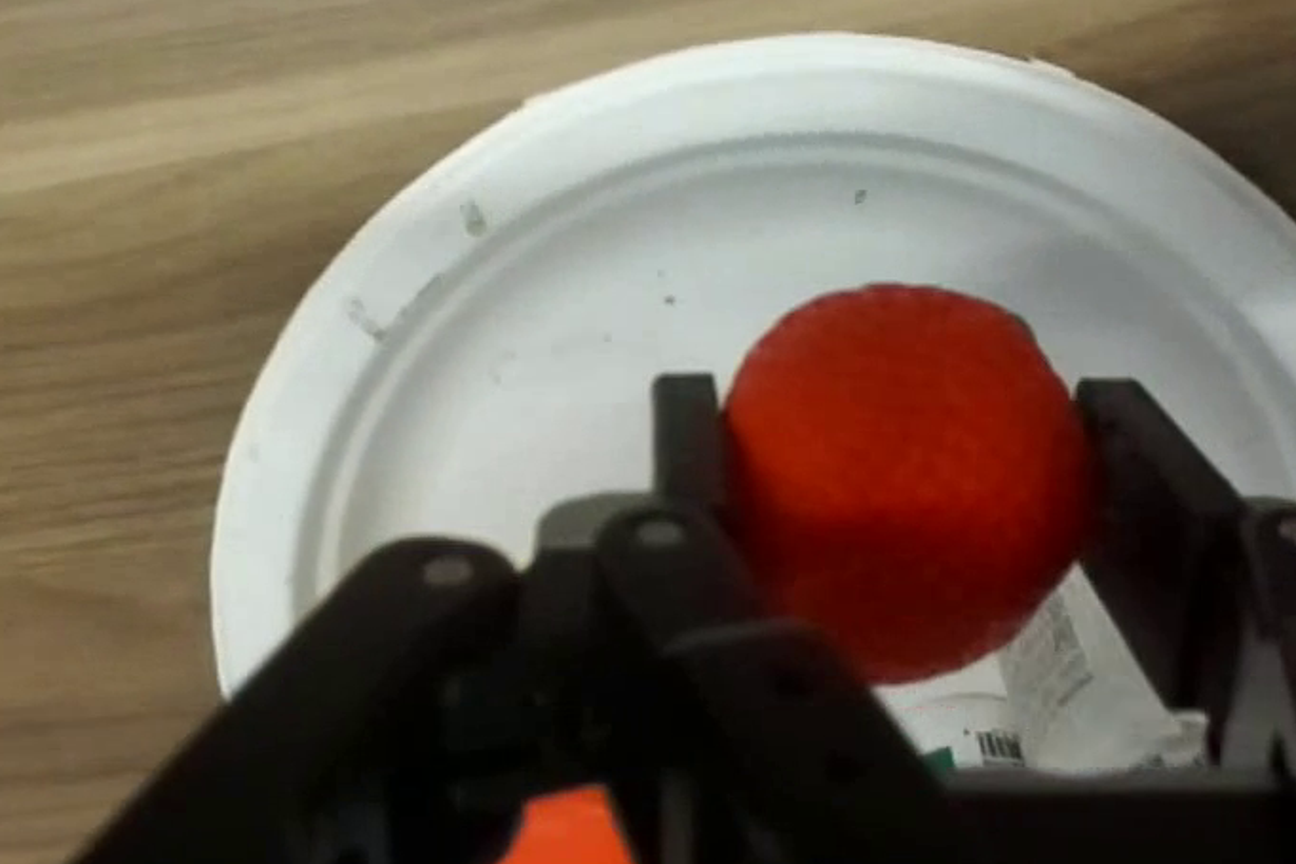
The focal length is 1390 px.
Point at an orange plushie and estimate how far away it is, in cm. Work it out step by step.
Position in the image: (911, 544)
Opposite edges: (814, 301), (999, 648)
Span in pixels = √((999 − 814)² + (648 − 301)²) = 393 px
Actual span ≈ 4.4 cm
Depth = focal length × actual span / span in pixels = 1390 × 4.4 / 393 = 15.6 cm
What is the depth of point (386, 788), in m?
0.098
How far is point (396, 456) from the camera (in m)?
0.257
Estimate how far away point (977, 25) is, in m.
0.235
